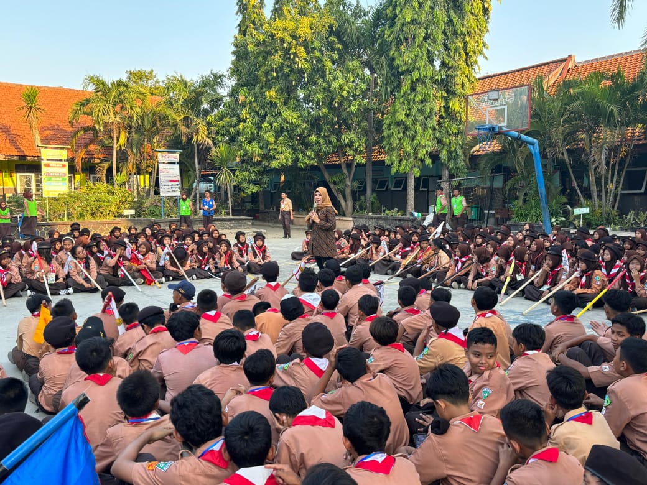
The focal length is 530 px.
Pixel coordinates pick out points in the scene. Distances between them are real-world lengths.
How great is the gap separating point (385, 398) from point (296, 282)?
690cm

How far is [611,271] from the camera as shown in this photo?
24.9ft

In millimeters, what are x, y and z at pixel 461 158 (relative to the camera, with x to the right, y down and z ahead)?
(4556, -2775, 17438)

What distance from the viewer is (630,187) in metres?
15.3

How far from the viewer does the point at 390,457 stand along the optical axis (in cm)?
228

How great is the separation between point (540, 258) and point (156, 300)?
6.30m

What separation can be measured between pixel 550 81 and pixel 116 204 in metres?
14.9

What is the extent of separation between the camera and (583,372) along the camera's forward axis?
3793 millimetres

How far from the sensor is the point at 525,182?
15531 millimetres

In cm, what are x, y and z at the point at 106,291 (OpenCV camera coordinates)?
(-290, 66, 707)

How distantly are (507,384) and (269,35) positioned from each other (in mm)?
17514

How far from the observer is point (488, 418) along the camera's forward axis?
8.75ft

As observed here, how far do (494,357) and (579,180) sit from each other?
14723mm

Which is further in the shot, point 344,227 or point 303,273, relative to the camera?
point 344,227

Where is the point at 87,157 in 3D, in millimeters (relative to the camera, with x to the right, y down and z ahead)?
(-8788, -3184, 19719)

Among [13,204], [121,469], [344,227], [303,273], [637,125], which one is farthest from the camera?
[344,227]

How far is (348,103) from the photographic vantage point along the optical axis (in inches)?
715

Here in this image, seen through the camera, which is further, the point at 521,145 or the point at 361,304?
the point at 521,145

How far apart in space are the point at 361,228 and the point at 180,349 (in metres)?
8.68

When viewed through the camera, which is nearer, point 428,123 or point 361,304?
point 361,304

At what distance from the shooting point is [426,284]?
6.11 metres

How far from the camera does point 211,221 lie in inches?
658

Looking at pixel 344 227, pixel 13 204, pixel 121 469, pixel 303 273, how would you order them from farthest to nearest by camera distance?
1. pixel 344 227
2. pixel 13 204
3. pixel 303 273
4. pixel 121 469
